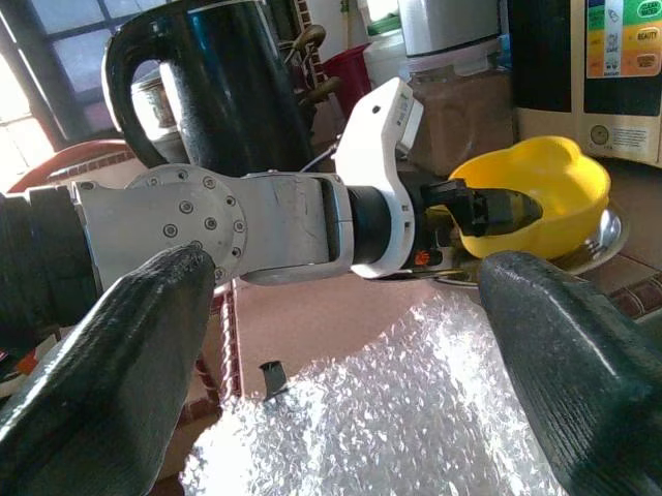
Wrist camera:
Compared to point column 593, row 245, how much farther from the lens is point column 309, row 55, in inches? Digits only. 16.5
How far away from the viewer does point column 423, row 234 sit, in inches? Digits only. 9.9
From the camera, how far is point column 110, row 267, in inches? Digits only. 6.5
